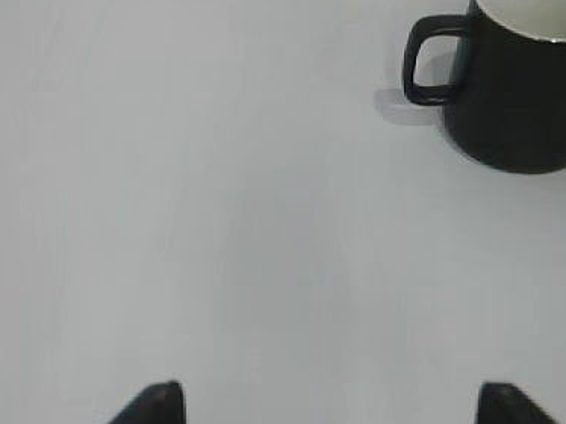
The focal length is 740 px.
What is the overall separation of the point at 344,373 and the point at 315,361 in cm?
1.4

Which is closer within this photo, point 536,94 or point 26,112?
point 536,94

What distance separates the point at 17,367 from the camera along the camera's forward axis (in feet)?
1.103

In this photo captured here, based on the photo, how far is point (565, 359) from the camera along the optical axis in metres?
0.330

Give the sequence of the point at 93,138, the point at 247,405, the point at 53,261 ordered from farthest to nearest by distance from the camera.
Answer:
the point at 93,138 → the point at 53,261 → the point at 247,405

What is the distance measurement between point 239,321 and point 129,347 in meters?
0.051

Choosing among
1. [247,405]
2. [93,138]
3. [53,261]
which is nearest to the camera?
[247,405]

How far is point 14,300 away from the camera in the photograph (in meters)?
0.363

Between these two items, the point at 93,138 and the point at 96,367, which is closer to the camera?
the point at 96,367

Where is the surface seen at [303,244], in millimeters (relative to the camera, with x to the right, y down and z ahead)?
(11, 17, 382)

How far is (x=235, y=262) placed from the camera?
0.375 meters

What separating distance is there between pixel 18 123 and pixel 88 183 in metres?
0.073

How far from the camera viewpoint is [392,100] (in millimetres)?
464

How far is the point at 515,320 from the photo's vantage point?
0.346m

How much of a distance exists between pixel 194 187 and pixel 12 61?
175 millimetres

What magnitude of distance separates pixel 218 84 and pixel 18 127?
0.404 ft

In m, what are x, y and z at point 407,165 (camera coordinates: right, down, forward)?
(0.071, -0.026, 0.422)

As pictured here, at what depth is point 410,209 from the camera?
1.304ft

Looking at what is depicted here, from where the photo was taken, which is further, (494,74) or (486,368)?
(494,74)

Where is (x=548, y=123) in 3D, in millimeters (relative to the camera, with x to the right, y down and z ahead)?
(140, -47, 390)

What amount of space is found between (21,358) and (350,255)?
16.2 centimetres

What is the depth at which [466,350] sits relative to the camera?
335 mm

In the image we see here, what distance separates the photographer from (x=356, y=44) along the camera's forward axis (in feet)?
1.670
